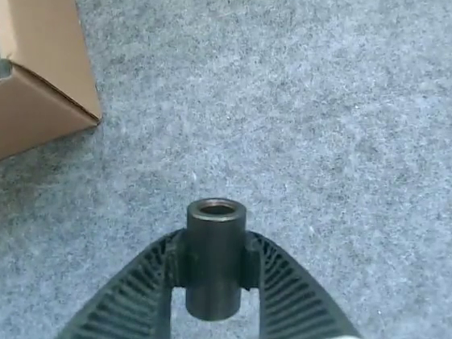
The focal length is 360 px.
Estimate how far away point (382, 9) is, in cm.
18.6
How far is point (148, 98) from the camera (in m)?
0.195
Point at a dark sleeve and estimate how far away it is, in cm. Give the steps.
Location: (216, 222)
Edges: (215, 198), (215, 320)
Size in pixels = 320 - 198 = 122 px
Real size ≈ 4.0 cm
Depth = focal length × real size / size in pixels = 360 × 4.0 / 122 = 11.8 cm
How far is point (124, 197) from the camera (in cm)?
19.3
